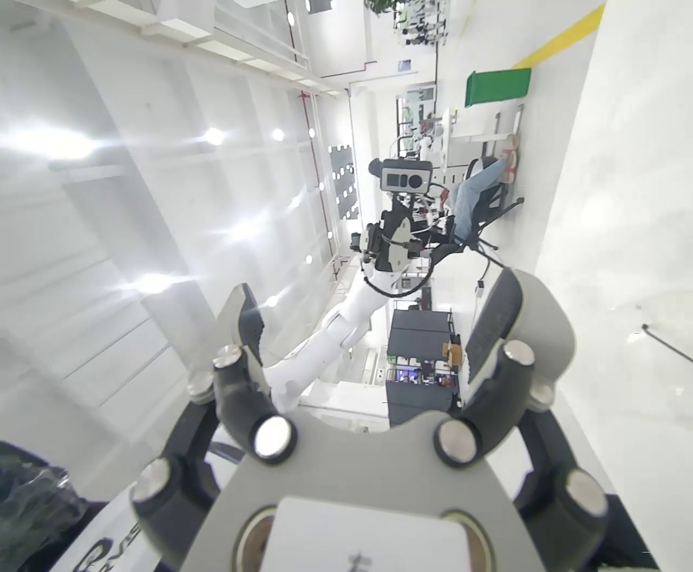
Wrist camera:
1. What's your best estimate of how long the green bin is?
a: 0.2 m b: 0.7 m c: 0.3 m d: 0.5 m
d
